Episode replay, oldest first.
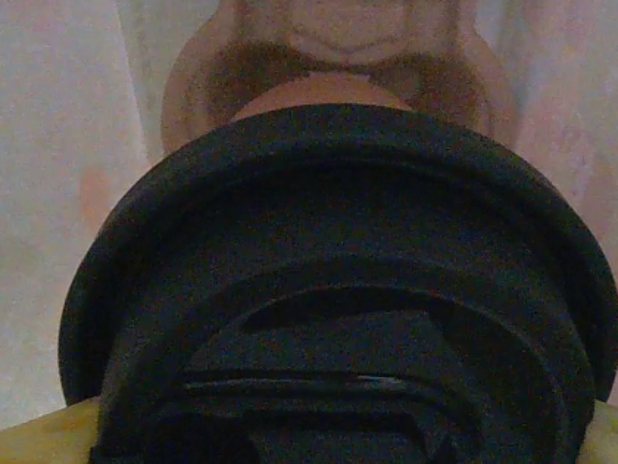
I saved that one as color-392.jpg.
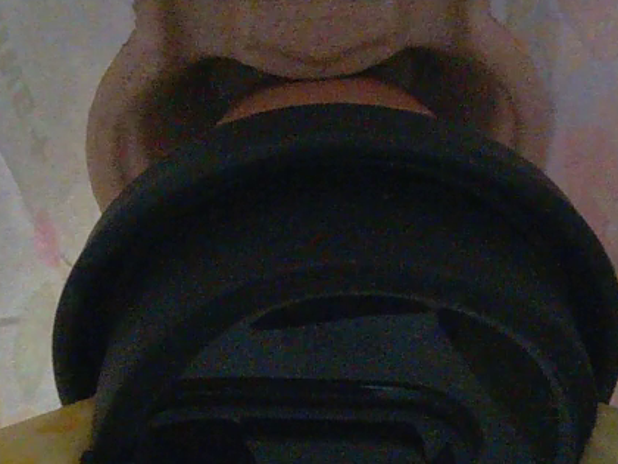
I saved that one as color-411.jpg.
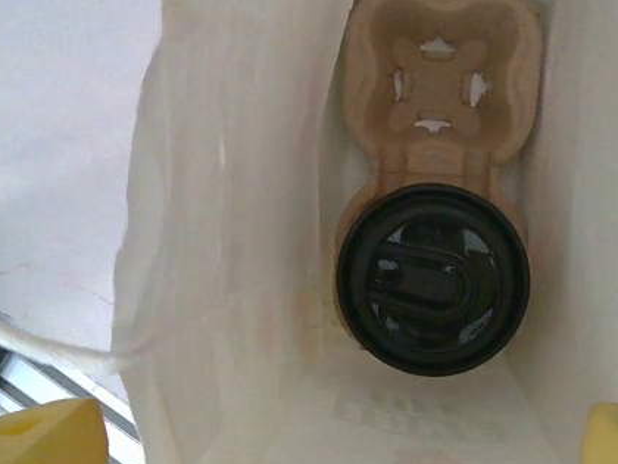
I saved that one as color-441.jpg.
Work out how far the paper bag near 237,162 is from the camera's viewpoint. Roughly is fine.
0.17 meters
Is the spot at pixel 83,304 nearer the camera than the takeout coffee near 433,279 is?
No
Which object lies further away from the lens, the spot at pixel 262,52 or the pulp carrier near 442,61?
The pulp carrier near 442,61
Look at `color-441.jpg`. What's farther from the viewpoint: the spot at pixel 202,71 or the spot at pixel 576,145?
The spot at pixel 576,145
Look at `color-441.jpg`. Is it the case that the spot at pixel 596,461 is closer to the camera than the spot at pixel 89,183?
Yes
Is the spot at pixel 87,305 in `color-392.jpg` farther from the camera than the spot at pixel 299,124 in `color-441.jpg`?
No
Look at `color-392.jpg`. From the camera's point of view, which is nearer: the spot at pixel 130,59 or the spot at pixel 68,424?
The spot at pixel 68,424
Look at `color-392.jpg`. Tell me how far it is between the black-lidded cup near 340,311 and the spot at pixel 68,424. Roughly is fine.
0.04 meters
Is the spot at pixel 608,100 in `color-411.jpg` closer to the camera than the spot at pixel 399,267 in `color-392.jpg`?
No
